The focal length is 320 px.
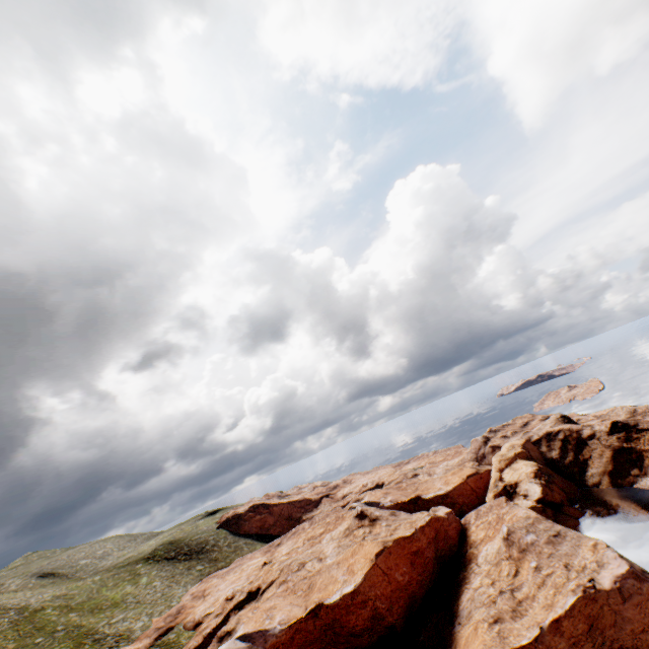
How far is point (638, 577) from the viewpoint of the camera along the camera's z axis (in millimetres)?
27828

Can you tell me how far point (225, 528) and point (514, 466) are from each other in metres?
66.4

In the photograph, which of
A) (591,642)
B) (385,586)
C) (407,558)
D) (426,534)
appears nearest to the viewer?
(591,642)

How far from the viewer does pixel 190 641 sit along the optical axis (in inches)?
1655

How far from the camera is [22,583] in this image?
74688 millimetres

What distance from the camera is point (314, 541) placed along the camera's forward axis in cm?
6044

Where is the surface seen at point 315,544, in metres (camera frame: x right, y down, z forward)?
(-1.57, 39.90, 58.97)

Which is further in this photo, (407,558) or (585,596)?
(407,558)

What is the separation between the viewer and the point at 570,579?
3067 cm

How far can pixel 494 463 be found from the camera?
6425 centimetres

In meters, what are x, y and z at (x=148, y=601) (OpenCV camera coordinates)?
(-29.67, 46.77, 54.72)

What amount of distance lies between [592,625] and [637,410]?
67.8 m

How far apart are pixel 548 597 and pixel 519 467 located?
33192 mm

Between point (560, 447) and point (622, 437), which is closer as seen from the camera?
point (622, 437)

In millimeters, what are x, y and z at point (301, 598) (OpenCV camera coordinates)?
(-2872, 34526, 40844)

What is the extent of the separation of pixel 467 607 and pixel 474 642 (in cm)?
610

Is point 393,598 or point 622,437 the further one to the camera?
point 622,437

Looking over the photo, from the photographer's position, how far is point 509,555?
38.7 m

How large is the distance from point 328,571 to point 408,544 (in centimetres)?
1147

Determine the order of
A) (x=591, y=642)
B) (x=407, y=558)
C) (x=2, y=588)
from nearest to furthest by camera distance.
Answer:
(x=591, y=642) < (x=407, y=558) < (x=2, y=588)

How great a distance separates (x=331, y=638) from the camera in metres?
37.0

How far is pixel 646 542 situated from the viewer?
4097cm

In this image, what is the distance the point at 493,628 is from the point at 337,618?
53.4 feet
